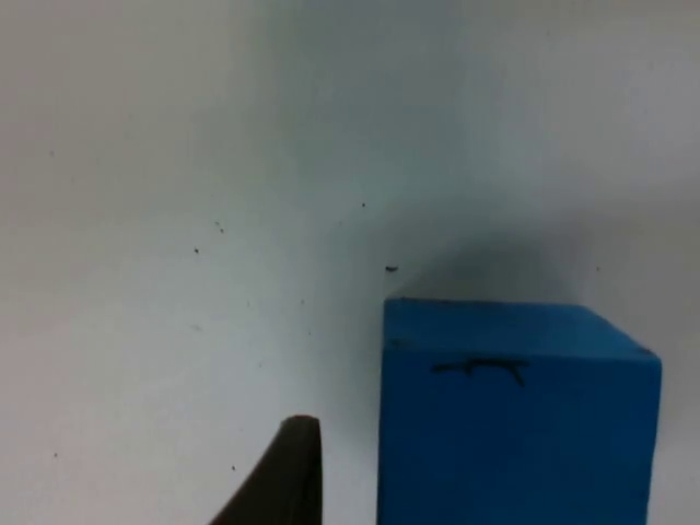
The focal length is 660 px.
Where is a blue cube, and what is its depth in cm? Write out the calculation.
Location: (520, 410)
Edge pixels: (380, 410), (657, 420)
Apparent span = √((657 − 380)² + (420 − 410)²) = 277 px
Real span ≈ 5.0 cm
Depth = focal length × real span ÷ apparent span = 660 × 5.0 ÷ 277 = 11.9 cm
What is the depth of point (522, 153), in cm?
16.3
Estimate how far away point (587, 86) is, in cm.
16.0
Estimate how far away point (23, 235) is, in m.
0.172
